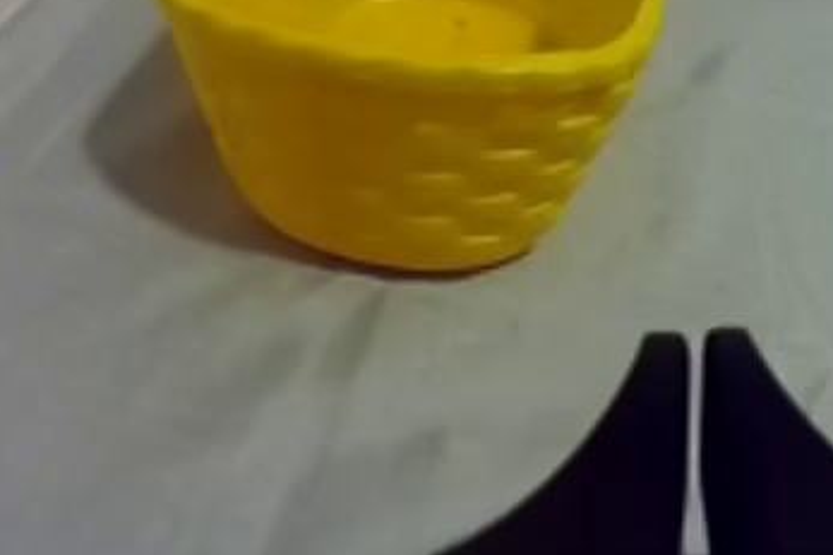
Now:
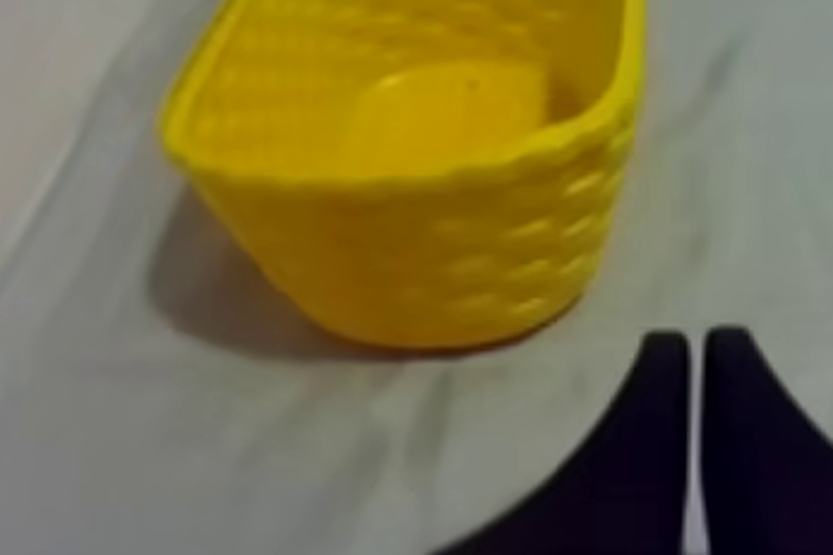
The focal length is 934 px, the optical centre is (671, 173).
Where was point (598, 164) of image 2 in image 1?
[595, 107]
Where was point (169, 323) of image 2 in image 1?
[100, 179]
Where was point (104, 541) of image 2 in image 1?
out of view
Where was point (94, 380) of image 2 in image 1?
[9, 219]
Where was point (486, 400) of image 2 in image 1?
[415, 328]
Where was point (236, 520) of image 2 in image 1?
[127, 393]
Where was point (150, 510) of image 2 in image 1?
[37, 363]
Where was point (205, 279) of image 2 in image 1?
[147, 145]
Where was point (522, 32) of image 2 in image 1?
out of view
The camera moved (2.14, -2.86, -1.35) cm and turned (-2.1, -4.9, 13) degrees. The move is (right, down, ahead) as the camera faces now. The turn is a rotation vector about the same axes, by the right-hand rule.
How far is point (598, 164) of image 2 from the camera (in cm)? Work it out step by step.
Match in image 1: (595, 107)
Lens distortion: small
With the camera's turn undone = (595, 107) rotated by (2.1, 4.9, -13) degrees = (658, 83)
Disparity in y = 83 - 164 = -81 px
Pixels from centre = 83 - 173 = -90 px
Depth = (focal length * move down - pixels from centre * move ahead) / disparity = (934 * (-2.86) - (-90) * (-1.35)) / (-81) = (-2671.24 - 121.5) / (-81) = -2792.74 / (-81) = 34.5 cm
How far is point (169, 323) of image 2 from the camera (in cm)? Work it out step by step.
Match in image 1: (100, 179)
Lens distortion: too large to triangulate
Estimated depth: about 39.1 cm
